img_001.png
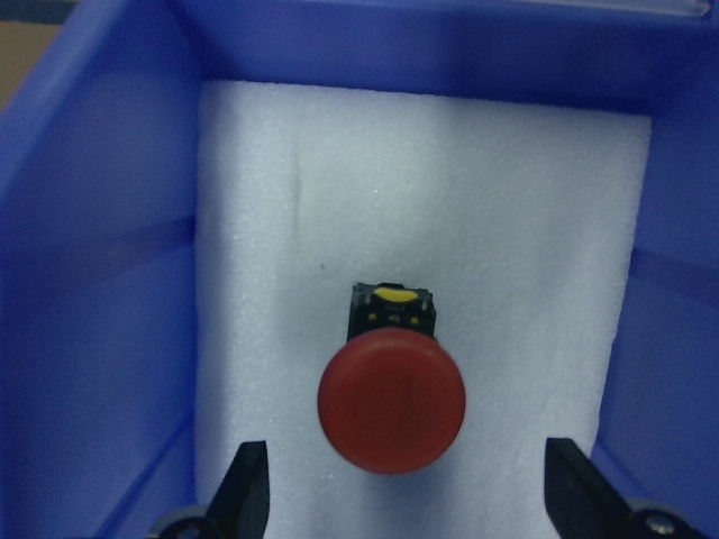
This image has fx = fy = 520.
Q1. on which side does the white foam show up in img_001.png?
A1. right

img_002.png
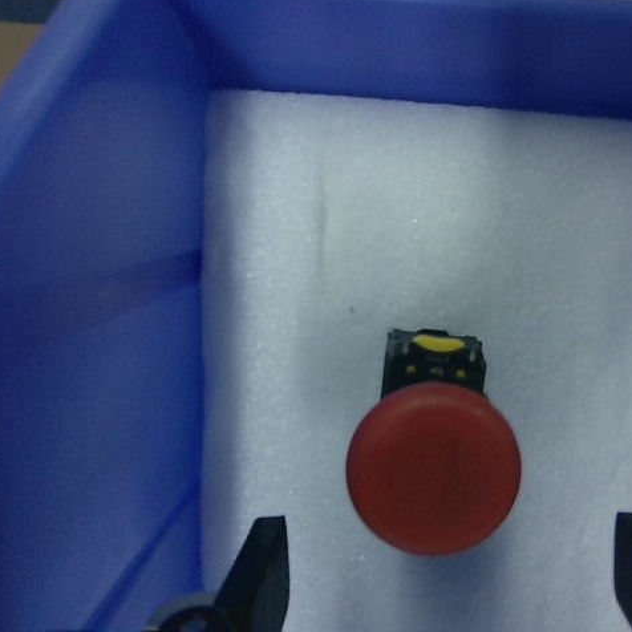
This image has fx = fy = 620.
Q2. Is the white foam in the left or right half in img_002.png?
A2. right

